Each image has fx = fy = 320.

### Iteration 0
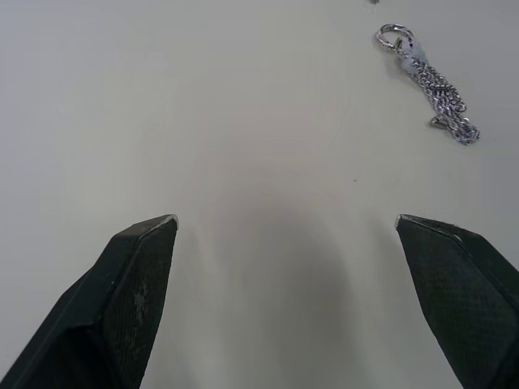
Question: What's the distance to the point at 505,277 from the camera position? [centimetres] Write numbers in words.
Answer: Six centimetres.


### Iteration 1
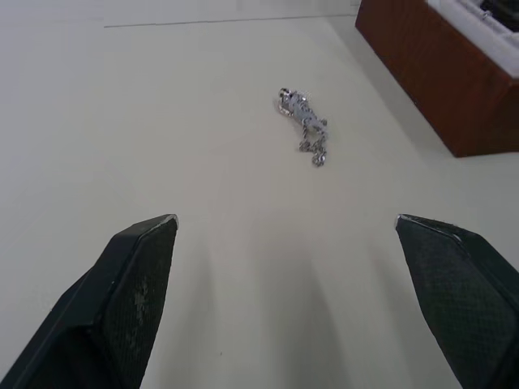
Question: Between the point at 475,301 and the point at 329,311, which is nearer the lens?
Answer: The point at 475,301.

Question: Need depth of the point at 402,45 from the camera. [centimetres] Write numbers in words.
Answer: Twenty-three centimetres.

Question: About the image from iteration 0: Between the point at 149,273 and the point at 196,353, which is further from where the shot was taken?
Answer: The point at 196,353.

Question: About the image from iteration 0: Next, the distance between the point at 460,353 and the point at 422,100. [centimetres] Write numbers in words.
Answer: Fourteen centimetres.

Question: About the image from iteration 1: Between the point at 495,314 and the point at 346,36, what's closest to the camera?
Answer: The point at 495,314.

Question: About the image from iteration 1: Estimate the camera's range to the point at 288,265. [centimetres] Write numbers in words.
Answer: Fifteen centimetres.

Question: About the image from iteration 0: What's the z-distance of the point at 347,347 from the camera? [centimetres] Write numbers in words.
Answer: Eleven centimetres.

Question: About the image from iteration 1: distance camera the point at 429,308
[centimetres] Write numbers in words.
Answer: Eight centimetres.

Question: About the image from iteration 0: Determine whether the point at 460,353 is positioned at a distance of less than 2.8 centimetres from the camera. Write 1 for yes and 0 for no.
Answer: 0

